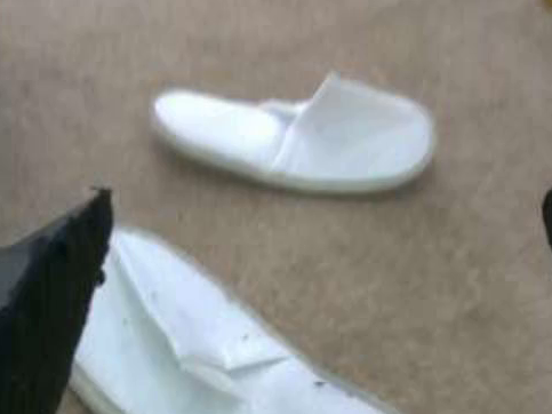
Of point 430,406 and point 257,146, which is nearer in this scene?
point 430,406

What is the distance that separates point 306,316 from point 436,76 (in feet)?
1.09

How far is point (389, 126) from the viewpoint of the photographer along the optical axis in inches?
19.31

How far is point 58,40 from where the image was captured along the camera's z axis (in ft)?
1.88

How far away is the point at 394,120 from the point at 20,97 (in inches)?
13.47

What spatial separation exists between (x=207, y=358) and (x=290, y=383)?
51mm

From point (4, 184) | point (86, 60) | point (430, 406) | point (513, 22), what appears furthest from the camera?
point (513, 22)

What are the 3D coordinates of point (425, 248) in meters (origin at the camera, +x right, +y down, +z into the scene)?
(0.124, 0.026, 0.447)

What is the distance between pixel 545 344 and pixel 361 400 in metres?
0.16

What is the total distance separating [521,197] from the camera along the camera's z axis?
50.3 cm

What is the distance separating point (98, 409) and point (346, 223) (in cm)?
22.5

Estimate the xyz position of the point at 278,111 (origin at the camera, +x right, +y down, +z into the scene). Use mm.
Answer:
(3, -65, 498)

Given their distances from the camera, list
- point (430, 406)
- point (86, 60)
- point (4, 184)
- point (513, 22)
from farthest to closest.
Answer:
1. point (513, 22)
2. point (86, 60)
3. point (4, 184)
4. point (430, 406)

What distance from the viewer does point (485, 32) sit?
71.3 centimetres

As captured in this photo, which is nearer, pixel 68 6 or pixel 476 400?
pixel 476 400

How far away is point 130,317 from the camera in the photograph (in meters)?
0.34

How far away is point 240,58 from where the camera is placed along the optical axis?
1.949 ft

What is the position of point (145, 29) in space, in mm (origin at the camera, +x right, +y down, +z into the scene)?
(-142, -147, 607)

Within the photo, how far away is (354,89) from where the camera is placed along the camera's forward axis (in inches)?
20.04

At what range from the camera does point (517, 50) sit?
69.2cm

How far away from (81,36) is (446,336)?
0.43 m

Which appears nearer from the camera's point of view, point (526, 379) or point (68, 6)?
point (526, 379)

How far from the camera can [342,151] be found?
47.3 cm
